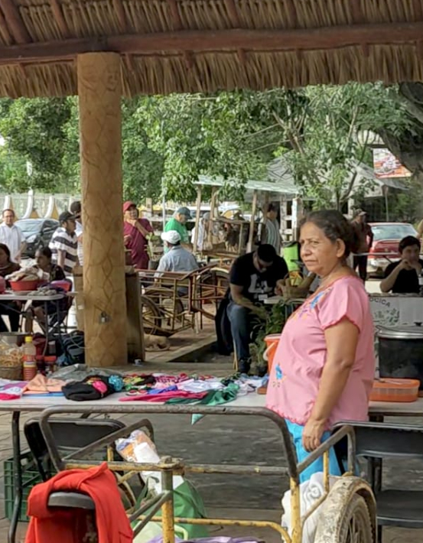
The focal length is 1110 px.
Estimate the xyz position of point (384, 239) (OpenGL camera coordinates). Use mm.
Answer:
(4786, 870, -31047)

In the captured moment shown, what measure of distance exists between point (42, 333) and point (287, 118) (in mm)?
8807

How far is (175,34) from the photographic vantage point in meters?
9.43

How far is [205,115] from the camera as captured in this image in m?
19.4

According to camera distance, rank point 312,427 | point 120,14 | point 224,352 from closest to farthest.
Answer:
1. point 312,427
2. point 120,14
3. point 224,352

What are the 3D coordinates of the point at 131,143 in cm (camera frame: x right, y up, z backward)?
(-234, 375, -3283)

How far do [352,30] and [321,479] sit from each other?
18.7ft

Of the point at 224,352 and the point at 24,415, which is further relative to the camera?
the point at 224,352

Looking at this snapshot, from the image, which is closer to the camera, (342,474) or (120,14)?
(342,474)

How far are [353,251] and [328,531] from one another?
1.39 meters

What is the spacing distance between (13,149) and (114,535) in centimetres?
3303

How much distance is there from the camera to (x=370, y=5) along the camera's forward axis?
8.99m

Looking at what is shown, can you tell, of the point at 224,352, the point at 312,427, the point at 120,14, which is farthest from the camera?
the point at 224,352

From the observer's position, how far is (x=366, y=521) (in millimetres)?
4106

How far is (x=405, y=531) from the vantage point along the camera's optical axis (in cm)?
601

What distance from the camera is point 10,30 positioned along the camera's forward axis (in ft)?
31.7

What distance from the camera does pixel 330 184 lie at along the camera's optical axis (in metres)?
21.5

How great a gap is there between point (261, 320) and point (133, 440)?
242 inches

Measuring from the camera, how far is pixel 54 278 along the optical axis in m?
14.0

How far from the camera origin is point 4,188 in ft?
189

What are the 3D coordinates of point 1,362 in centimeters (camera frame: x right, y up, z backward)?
(-131, -57, -689)

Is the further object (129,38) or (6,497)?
(129,38)

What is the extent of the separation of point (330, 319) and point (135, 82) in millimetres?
6027
